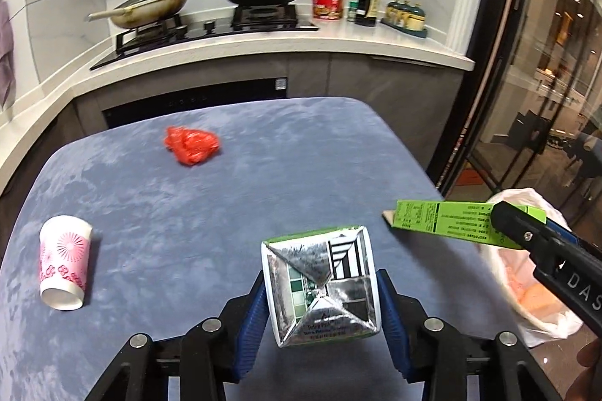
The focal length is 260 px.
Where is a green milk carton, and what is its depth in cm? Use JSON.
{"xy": [321, 288], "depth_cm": 10.0}
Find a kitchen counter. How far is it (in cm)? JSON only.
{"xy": [278, 43], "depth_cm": 56.4}
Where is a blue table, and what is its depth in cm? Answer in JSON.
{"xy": [278, 169], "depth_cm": 31.7}
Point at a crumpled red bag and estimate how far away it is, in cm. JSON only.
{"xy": [192, 144], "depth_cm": 29.0}
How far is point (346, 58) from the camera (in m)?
0.648
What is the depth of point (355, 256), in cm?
10.4
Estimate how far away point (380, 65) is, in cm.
68.2
